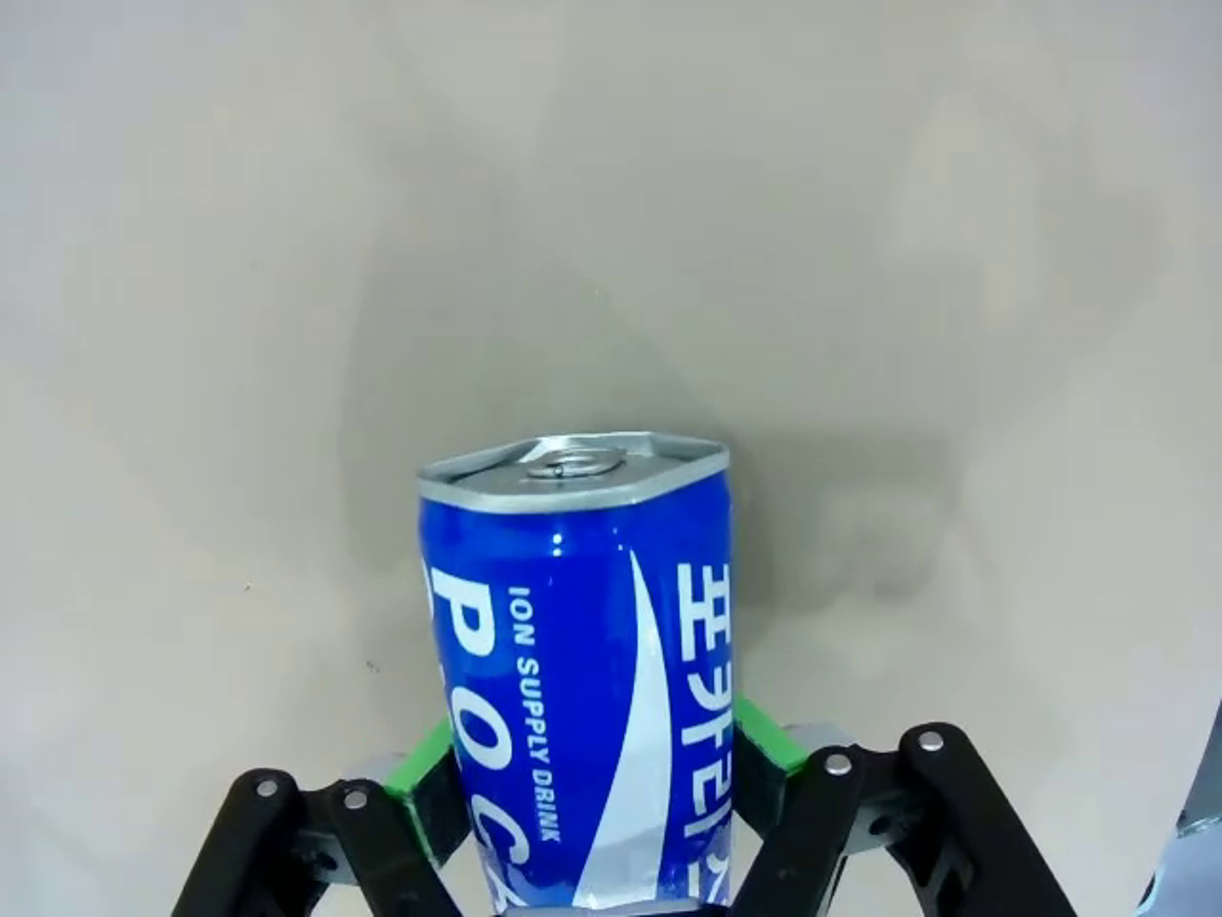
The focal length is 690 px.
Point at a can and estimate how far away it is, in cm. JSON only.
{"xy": [575, 553], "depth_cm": 9.0}
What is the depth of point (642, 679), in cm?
9.4
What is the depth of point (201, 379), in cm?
15.4
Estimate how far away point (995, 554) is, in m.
0.148
